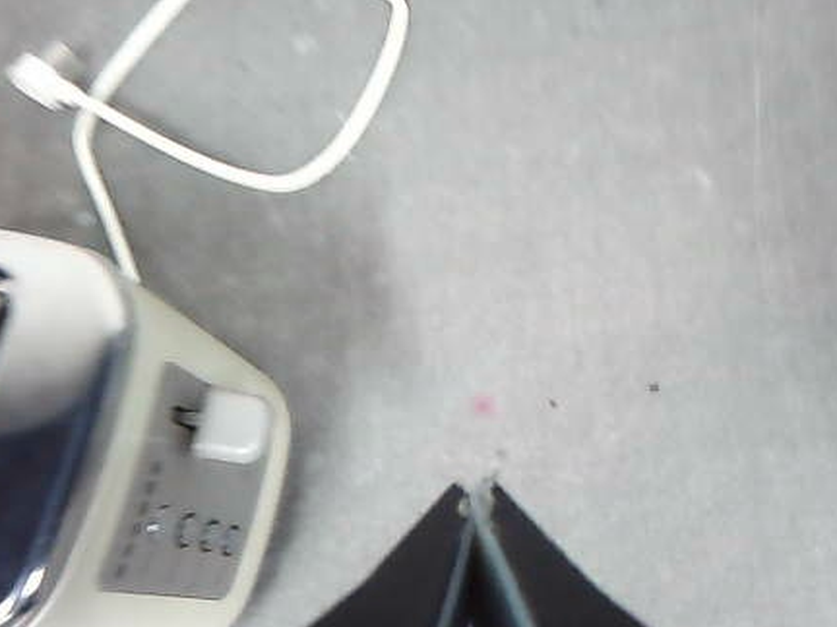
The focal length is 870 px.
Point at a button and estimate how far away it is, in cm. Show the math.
Pixel: (225, 428)
Opposite edges: (192, 421), (268, 433)
Size in pixels = √((268 - 192)² + (433 - 421)²) = 77 px
True size ≈ 2.8 cm
Depth = focal length × true size / size in pixels = 870 × 2.8 / 77 = 31.6 cm
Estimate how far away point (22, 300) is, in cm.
30.4
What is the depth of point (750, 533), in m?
0.42
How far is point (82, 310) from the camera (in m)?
0.30
